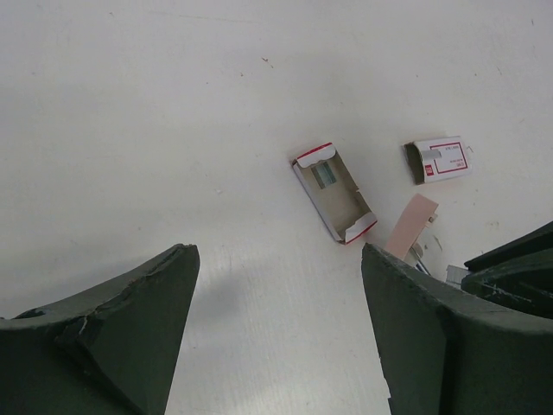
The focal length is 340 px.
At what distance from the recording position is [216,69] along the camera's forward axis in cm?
25.5

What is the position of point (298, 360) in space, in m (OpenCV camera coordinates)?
(0.014, 0.099, 0.224)

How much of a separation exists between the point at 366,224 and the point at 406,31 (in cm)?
23.7

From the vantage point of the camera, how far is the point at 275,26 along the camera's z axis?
0.289 metres

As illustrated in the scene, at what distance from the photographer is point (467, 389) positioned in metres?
0.066

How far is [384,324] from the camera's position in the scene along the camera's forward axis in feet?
0.383

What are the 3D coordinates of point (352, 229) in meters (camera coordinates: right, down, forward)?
(0.057, 0.014, 0.253)

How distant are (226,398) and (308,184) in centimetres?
15.1

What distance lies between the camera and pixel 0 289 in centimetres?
17.1

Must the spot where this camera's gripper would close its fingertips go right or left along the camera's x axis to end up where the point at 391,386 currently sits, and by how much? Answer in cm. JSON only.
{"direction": "right", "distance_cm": 3.7}

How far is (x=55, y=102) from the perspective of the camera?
8.05 inches

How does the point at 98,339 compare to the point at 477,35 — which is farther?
the point at 477,35

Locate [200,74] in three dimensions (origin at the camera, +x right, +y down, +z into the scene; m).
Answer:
(-0.056, -0.100, 0.248)

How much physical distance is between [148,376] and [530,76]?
1.818ft

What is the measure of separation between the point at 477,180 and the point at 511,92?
6.23 inches

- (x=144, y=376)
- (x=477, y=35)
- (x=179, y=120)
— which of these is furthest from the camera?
(x=477, y=35)

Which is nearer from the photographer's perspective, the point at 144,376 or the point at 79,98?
the point at 144,376

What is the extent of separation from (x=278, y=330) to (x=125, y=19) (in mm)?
240

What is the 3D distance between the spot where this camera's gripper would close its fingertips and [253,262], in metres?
0.082

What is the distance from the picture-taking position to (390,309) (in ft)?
0.365

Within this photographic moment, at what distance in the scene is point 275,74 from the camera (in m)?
0.275

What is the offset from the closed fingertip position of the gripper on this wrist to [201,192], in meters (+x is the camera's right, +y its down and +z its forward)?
(-0.050, -0.030, 0.077)

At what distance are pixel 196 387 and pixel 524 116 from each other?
0.466m

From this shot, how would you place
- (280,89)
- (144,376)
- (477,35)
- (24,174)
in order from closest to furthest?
(144,376)
(24,174)
(280,89)
(477,35)

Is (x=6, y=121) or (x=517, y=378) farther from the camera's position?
(x=6, y=121)

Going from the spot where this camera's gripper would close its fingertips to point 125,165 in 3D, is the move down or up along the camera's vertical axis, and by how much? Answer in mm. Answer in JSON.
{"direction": "up", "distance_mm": 46}

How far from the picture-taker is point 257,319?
0.722 feet
